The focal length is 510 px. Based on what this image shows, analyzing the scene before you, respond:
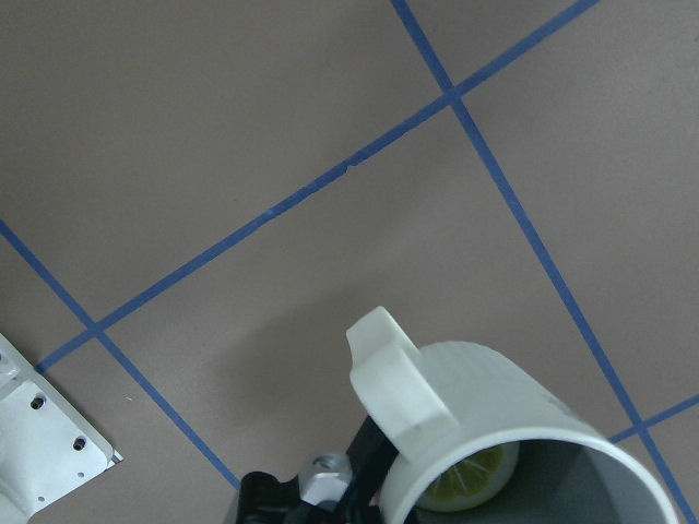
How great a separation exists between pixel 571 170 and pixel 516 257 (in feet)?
0.289

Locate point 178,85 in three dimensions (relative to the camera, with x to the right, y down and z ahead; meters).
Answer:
(-0.141, -0.148, 0.418)

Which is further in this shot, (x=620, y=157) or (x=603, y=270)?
(x=603, y=270)

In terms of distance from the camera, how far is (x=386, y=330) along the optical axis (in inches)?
8.47

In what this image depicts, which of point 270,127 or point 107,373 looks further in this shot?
point 107,373

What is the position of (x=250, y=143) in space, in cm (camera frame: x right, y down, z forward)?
(-8.5, -10.4, 43.3)

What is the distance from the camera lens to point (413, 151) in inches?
17.11

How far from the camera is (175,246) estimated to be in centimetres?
46.3

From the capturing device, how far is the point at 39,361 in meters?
0.503

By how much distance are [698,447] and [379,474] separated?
0.498 meters

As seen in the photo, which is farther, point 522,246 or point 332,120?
point 522,246

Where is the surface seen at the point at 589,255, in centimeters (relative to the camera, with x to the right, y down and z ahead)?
(21.9, -0.8, 46.5)

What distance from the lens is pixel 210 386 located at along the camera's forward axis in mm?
512

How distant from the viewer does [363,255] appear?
0.466m

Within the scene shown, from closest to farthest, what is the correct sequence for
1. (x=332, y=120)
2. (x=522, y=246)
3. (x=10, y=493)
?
1. (x=332, y=120)
2. (x=522, y=246)
3. (x=10, y=493)

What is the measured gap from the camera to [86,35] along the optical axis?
405mm

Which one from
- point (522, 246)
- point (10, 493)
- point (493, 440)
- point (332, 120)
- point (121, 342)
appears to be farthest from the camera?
point (10, 493)

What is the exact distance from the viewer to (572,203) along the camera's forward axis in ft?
1.472

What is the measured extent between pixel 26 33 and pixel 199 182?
0.176 m

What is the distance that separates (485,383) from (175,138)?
339mm

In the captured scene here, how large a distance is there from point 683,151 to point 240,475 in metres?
0.531

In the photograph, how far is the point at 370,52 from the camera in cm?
40.9

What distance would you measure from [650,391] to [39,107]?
0.626 meters
